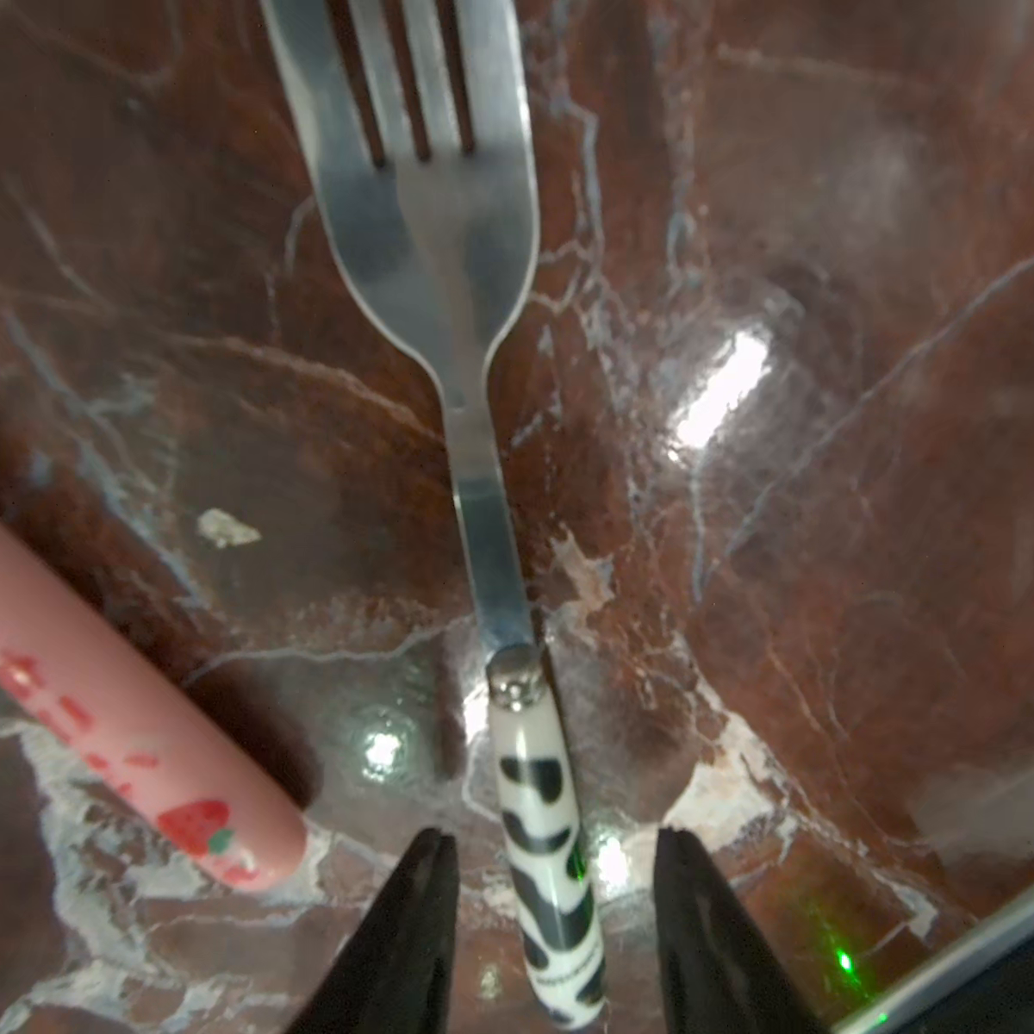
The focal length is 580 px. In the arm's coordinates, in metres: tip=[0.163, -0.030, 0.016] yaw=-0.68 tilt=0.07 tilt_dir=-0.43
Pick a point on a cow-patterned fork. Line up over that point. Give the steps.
Cow-patterned fork: at (460, 376)
Spot straight below the gripper: (559, 843)
Gap right in the picture ≈ -0.013 m
Gap up in the picture ≈ 0.070 m
Picture right, in the arm's axes = (cos(yaw), sin(yaw)) = (cos(-0.68), sin(-0.68)) = (0.778, -0.629)
Picture up, in the arm's axes = (-sin(yaw), cos(yaw)) = (0.629, 0.778)
Move = gap right × picture right + gap up × picture up = -0.013 × (0.778, -0.629) + 0.070 × (0.629, 0.778) = (0.034, 0.063) m
New position = tip + move = (0.163, -0.030) + (0.034, 0.063) = (0.197, 0.033) m
Length of the move = √(0.034² + 0.063²) = 0.072 m
Lined up before the move (within 0.02 m)? 0.072 ≥ 0.02, so no
